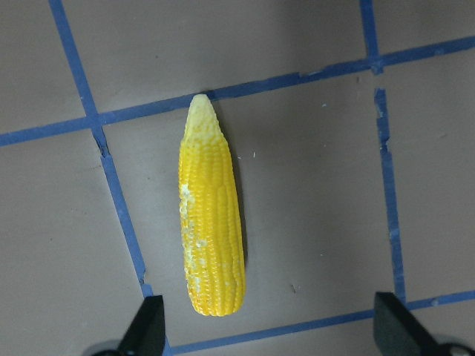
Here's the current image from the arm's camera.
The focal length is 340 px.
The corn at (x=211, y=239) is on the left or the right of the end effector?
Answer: left
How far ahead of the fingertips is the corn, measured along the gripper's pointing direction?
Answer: 4.3 inches
